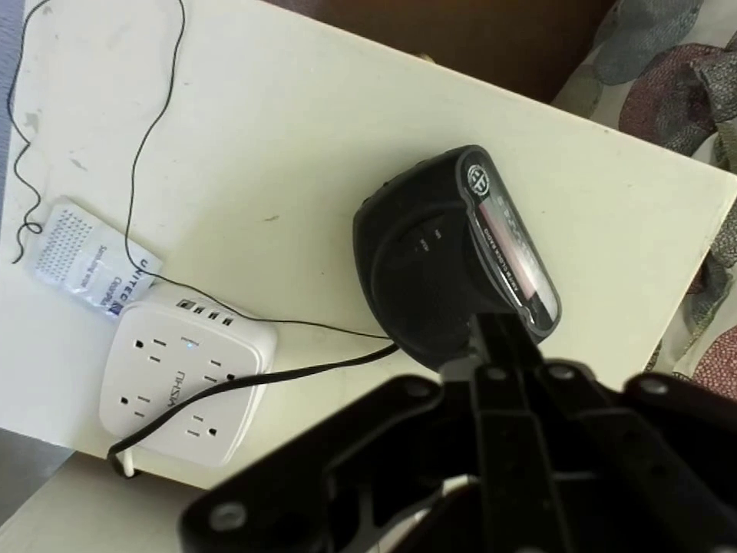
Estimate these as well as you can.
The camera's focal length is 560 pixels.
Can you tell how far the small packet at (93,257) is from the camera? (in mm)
395
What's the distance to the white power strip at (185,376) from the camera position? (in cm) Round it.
37
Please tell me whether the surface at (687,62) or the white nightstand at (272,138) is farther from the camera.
surface at (687,62)
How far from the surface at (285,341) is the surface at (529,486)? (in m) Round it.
0.34
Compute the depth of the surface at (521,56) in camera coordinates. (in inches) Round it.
37
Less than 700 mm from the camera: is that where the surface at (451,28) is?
no
